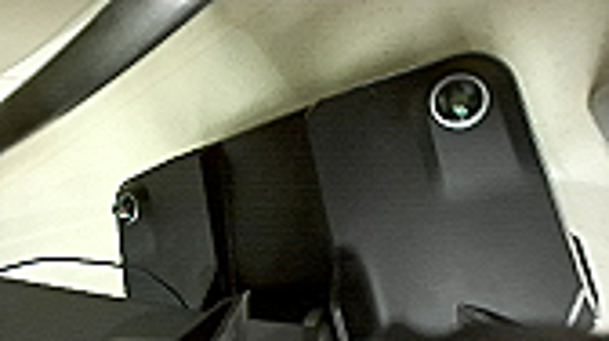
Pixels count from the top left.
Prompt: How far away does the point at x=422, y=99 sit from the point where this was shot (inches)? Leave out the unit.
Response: 13.9

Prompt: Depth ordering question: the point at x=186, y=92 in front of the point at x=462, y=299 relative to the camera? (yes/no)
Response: no

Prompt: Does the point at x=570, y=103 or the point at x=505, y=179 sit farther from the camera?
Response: point at x=570, y=103

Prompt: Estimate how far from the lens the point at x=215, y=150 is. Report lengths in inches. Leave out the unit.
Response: 21.2

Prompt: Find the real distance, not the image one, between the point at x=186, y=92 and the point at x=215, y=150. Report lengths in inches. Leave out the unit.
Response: 15.5

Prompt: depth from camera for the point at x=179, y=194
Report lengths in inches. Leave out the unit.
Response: 20.6

